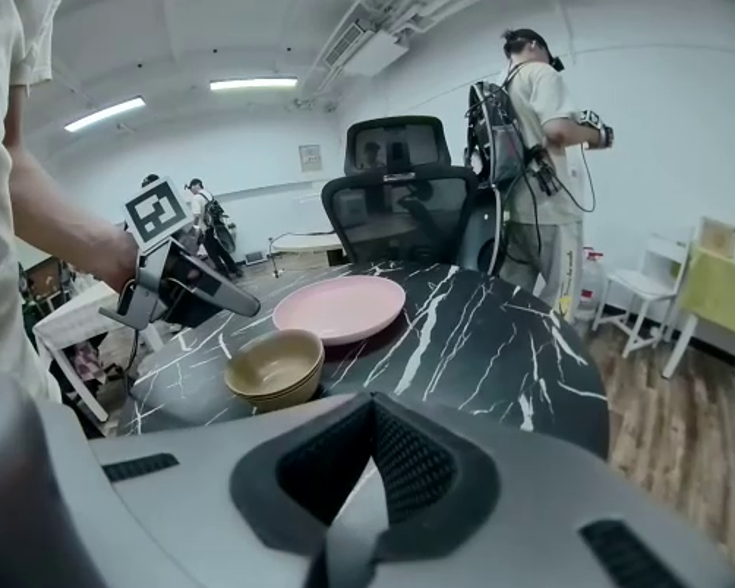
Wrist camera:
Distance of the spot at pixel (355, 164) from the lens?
63.6 cm

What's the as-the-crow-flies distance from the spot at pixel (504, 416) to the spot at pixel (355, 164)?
71.9 cm

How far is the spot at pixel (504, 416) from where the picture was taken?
18.8 cm

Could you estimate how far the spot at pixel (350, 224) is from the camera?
70.5 cm

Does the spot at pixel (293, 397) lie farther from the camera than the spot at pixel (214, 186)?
no

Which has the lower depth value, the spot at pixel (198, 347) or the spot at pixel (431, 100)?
the spot at pixel (198, 347)

